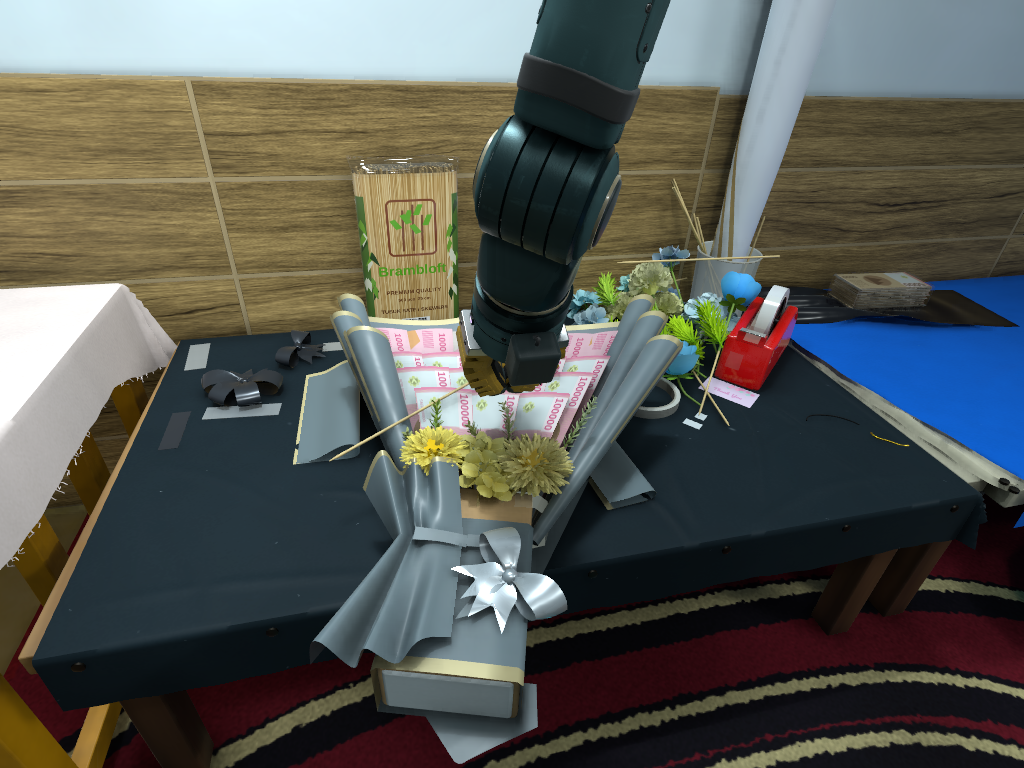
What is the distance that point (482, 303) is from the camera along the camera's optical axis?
0.381 metres

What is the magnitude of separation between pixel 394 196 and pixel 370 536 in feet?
1.464

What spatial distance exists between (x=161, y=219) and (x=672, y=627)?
88.4 cm

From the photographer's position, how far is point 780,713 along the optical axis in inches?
27.42

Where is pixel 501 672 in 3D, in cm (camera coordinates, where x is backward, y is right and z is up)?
(-36.4, -0.7, -18.7)

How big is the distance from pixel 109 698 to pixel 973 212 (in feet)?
4.742

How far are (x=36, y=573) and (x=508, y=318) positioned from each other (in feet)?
1.701

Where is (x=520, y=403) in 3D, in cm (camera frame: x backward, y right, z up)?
(-56.3, 0.9, -2.0)

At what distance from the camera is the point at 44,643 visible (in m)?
0.429

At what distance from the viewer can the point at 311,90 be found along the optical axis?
699mm

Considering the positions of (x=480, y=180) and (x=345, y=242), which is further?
(x=345, y=242)

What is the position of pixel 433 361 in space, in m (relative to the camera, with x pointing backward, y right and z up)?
(-0.614, -0.086, 0.025)

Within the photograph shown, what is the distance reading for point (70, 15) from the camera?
61.5 cm

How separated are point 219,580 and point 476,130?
2.044ft

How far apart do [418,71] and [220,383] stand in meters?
0.466

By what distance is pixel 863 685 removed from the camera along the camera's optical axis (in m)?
0.730

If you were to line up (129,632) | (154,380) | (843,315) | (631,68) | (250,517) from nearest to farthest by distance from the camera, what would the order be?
(631,68) < (129,632) < (250,517) < (154,380) < (843,315)

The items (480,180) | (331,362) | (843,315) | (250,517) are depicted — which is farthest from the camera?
(843,315)

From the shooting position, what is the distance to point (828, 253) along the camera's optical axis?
1.023 metres

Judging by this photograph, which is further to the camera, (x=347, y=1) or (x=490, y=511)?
(x=347, y=1)

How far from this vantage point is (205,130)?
696 millimetres

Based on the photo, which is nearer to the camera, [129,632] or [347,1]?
[129,632]

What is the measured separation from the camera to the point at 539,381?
401 mm
